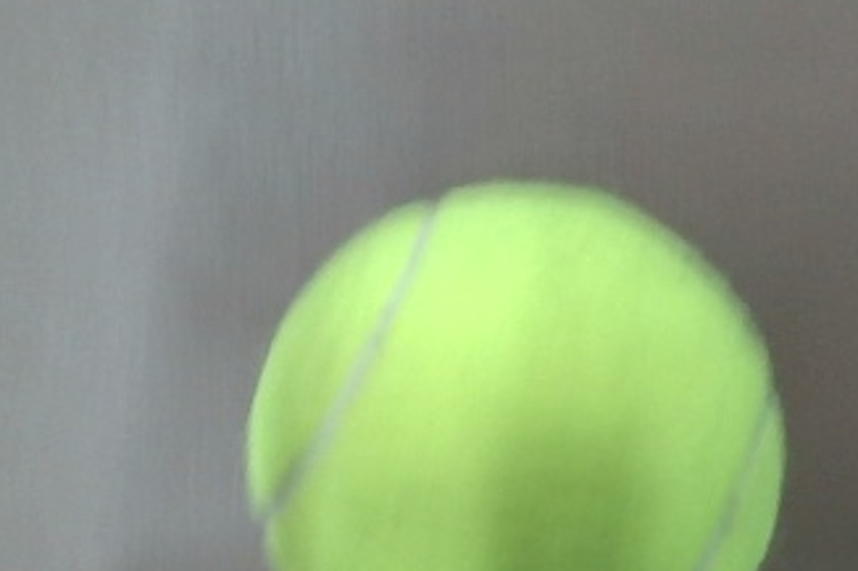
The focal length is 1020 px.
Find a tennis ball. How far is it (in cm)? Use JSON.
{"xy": [517, 427], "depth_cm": 10.8}
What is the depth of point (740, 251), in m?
0.16
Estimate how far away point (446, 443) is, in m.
0.11
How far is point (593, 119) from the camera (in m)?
0.16
